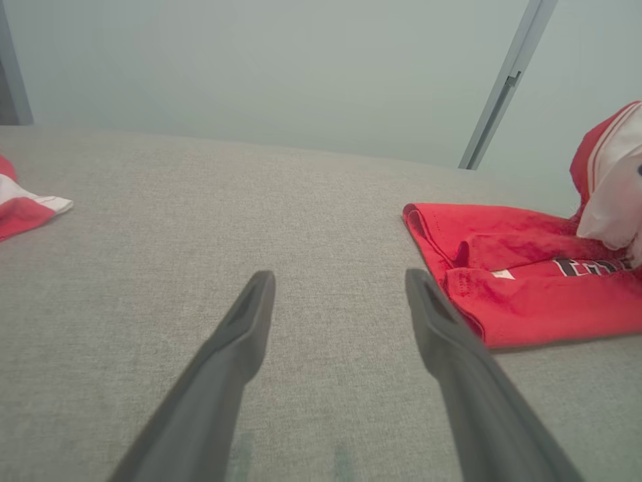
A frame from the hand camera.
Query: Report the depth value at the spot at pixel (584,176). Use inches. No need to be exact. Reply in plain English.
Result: The z-distance from the camera to the spot at pixel (584,176) is 12 in.
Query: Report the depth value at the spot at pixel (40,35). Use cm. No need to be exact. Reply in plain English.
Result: Seen from the camera, the spot at pixel (40,35) lies at a depth of 57 cm.
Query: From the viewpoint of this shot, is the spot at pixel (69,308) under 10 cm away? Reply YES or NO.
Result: NO
